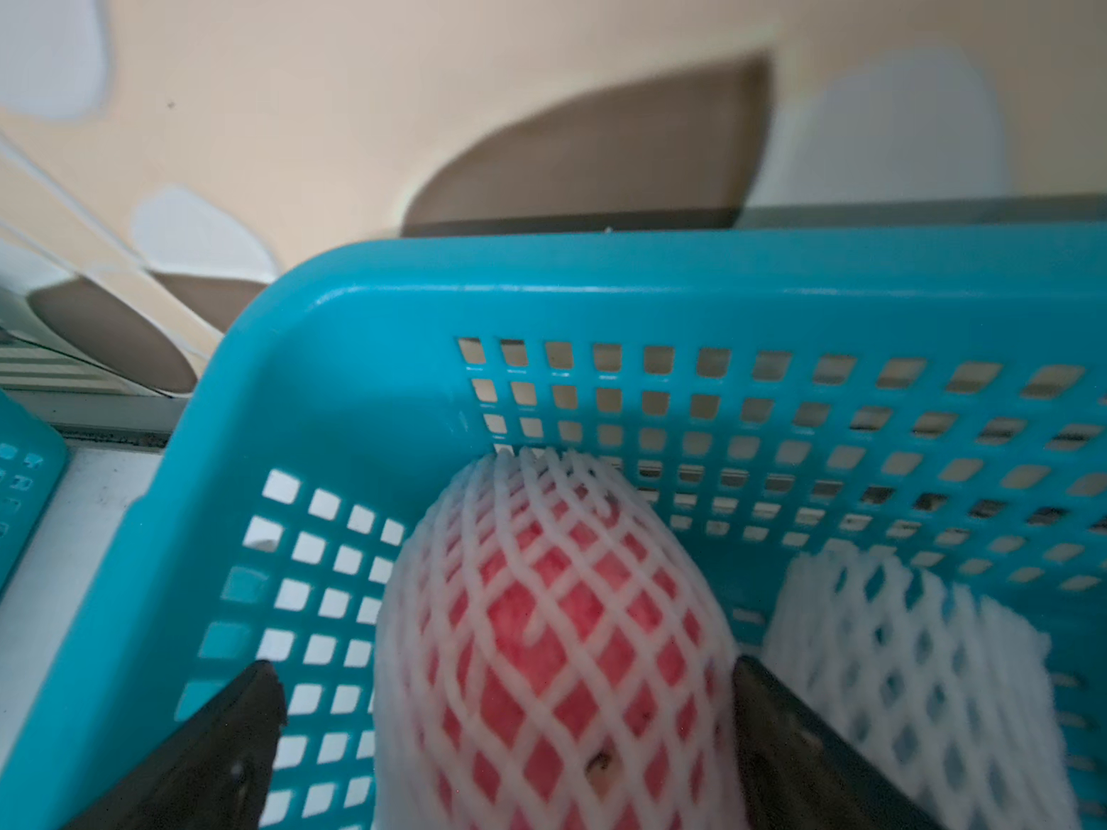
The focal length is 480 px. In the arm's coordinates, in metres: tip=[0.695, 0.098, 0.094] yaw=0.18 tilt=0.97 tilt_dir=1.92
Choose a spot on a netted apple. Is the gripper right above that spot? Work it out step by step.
Netted apple: at (538, 626)
Where the gripper would land: (496, 689)
Offset right in the image ≈ 0.011 m
Offset up in the image ≈ 0.010 m
Image right, in the arm's axes = (cos(yaw), sin(yaw)) = (cos(0.18), sin(0.18)) = (0.984, 0.179)
Image up, in the arm's axes = (-sin(yaw), cos(yaw)) = (-0.179, 0.984)
Move = offset right × image right + offset up × image up = 0.011 × (0.984, 0.179) + 0.010 × (-0.179, 0.984) = (0.009, 0.012) m
New position = tip + move = (0.695, 0.098) + (0.009, 0.012) = (0.704, 0.110) m
Length of the move = √(0.009² + 0.012²) = 0.015 m
Lined up (within 0.02 m)? 0.015 < 0.02, so yes
